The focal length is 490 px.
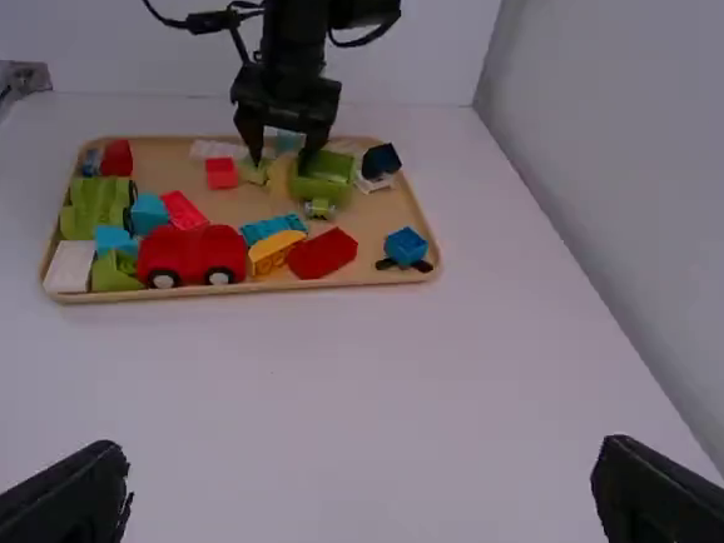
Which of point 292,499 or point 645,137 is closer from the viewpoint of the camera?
point 292,499

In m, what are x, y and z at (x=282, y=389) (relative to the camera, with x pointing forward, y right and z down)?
(0.390, -0.064, 0.095)

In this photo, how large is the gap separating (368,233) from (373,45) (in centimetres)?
33.7

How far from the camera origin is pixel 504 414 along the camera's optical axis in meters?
0.40

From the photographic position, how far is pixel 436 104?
2.624 ft

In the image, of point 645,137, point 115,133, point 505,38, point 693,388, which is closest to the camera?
point 693,388

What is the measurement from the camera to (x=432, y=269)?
1.649 ft

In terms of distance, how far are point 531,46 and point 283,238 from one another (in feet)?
1.50

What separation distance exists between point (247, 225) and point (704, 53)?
0.44m

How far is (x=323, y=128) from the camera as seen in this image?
48.4cm

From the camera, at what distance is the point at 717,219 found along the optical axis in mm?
415

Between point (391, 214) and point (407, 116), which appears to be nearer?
point (391, 214)

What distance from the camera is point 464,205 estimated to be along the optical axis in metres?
0.61

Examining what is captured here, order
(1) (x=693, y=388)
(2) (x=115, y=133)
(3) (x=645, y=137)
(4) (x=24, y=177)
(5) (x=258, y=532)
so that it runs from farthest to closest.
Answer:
(2) (x=115, y=133) → (4) (x=24, y=177) → (3) (x=645, y=137) → (1) (x=693, y=388) → (5) (x=258, y=532)

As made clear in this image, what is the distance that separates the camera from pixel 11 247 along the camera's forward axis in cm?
46.1

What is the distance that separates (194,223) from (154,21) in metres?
0.33

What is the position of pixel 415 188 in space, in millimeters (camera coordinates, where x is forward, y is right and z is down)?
(620, 66, -104)

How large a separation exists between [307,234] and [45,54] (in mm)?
459

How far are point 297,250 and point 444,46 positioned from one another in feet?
1.47

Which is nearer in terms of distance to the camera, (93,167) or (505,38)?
(93,167)

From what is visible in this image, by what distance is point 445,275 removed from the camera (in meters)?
0.51

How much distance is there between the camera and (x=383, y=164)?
0.56 m

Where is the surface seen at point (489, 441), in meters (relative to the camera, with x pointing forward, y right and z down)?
(0.381, 0.099, 0.133)
